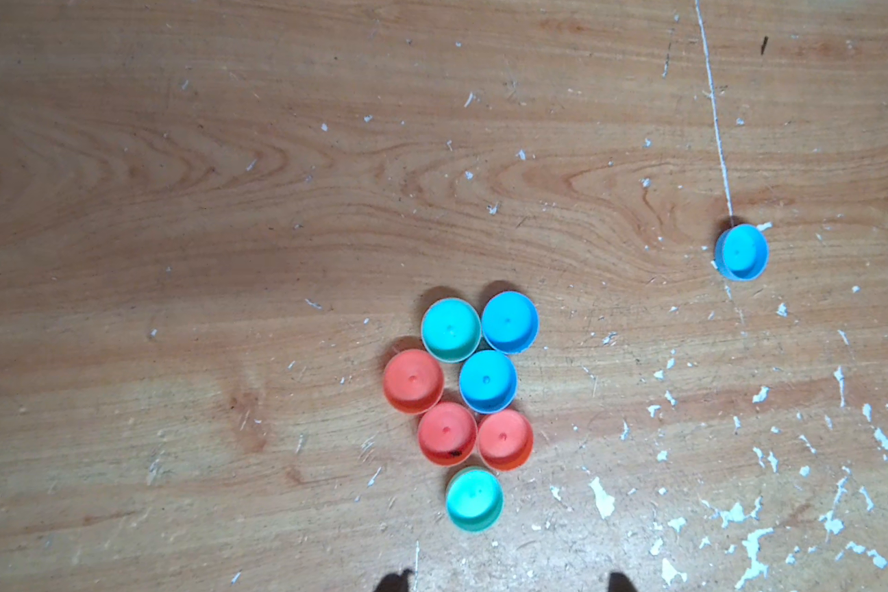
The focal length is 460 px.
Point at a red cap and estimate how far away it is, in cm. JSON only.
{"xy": [506, 441], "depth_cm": 21.4}
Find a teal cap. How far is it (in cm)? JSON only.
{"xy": [474, 501], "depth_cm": 21.1}
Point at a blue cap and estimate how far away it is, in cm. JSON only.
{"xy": [738, 247], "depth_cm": 23.9}
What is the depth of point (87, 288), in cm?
17.9
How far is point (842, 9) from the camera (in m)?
0.252
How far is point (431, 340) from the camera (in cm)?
20.5
